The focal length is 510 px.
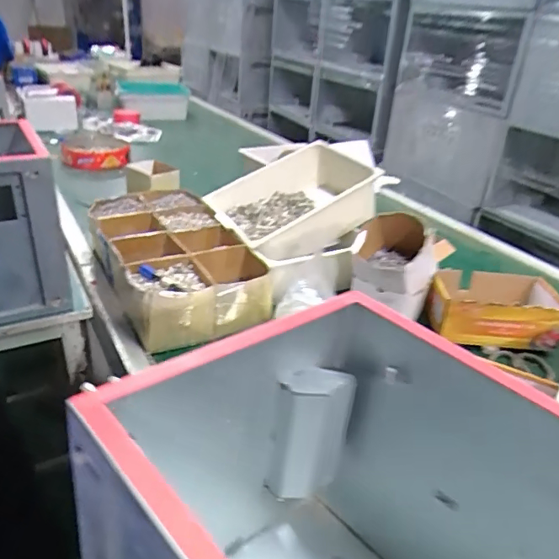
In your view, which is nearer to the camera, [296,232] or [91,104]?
[296,232]

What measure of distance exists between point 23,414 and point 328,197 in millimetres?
1064

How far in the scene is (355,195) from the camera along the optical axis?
1.145 m

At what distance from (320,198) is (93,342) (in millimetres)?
667

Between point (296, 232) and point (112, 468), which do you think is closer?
point (112, 468)

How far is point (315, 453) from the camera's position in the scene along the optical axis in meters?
0.561

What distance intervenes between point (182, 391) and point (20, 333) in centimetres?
57.8

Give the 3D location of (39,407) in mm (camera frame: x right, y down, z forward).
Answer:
(-698, 373, 1470)

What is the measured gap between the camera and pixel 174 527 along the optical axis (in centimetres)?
27.3

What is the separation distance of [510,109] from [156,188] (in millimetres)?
1168

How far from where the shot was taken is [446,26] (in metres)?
1.840

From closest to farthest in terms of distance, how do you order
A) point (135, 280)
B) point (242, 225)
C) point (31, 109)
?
point (135, 280), point (242, 225), point (31, 109)

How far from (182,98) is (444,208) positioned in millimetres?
1377

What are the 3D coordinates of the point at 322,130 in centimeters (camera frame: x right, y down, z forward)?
(20.9, -73.6, 249.2)

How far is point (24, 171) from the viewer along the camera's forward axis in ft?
2.787

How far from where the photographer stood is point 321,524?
2.054 feet

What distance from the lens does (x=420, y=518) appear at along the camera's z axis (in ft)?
1.763

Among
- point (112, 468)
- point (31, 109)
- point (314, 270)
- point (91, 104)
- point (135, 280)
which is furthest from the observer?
point (91, 104)

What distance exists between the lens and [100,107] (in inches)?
91.28

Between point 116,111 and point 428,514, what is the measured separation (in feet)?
6.843

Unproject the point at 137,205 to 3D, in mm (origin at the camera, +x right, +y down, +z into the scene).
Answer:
(-331, -172, 1180)

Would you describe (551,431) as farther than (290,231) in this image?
No

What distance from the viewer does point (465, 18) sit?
1673 millimetres
